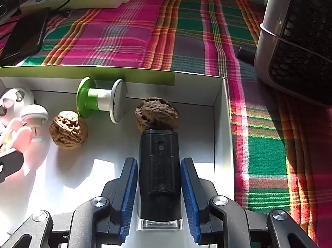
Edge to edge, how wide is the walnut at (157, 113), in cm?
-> 3.0 cm
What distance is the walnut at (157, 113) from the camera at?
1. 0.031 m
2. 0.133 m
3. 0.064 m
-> 2
